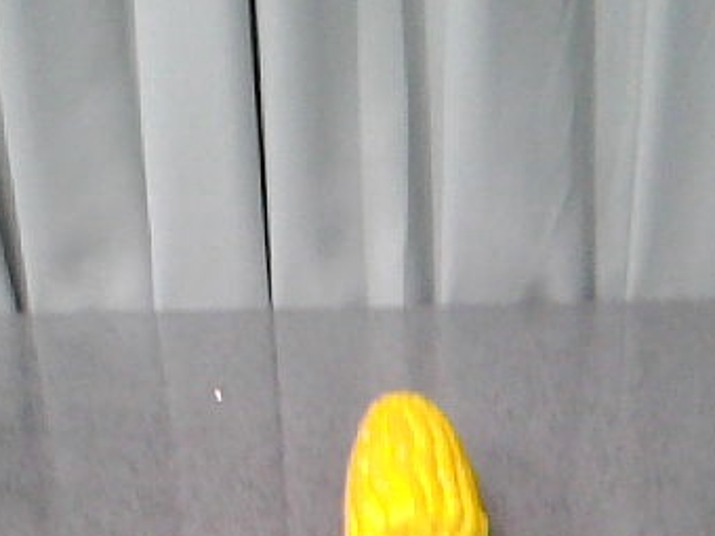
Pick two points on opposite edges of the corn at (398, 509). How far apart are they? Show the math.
Physical size ≈ 4.8 cm
Endpoints: (345, 509), (482, 509)
Apparent size = 482 − 345 = 137 px
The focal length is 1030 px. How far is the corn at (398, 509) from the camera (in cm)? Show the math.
Depth = focal length × physical size ÷ apparent size = 1030 × 4.8 ÷ 137 = 36.1 cm
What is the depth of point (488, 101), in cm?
72.4
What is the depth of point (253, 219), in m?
0.769
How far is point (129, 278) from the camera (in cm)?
80.1
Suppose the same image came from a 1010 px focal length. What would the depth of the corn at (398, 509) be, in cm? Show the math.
Depth = focal length × physical size ÷ apparent size = 1010 × 4.8 ÷ 137 = 35.4 cm
